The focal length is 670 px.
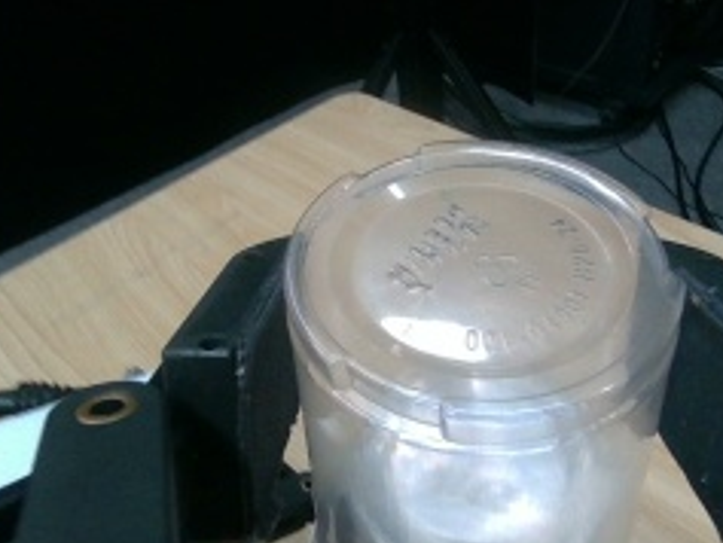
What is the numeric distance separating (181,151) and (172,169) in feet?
0.128

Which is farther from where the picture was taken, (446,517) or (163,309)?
(163,309)

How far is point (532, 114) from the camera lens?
1.716 metres

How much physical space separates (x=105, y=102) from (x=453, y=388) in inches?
46.26

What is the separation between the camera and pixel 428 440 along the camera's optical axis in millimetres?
69

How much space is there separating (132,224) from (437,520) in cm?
48.2

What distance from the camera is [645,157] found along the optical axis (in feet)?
5.072

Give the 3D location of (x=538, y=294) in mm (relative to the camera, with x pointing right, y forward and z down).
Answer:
(20, 74, 3)

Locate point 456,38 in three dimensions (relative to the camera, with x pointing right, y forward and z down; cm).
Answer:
(24.6, 168.4, -60.2)

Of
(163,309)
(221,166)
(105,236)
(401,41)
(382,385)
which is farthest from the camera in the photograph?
(401,41)

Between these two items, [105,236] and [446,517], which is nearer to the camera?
[446,517]

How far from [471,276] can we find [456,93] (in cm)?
159.3

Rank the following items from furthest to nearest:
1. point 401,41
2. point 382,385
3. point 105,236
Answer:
point 401,41 > point 105,236 > point 382,385

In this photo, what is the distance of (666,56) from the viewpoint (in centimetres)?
160.5

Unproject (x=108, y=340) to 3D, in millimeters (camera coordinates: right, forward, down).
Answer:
(-157, 425, 43)

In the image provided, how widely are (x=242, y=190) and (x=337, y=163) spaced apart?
7.9cm

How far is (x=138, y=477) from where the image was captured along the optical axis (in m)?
0.057

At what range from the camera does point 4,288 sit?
479 mm

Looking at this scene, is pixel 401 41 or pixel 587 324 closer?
pixel 587 324

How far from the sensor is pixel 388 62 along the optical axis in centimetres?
150.7

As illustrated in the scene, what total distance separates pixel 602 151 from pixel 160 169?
1.023 m

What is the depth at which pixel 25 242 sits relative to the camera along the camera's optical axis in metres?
1.149

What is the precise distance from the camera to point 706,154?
151.6 cm
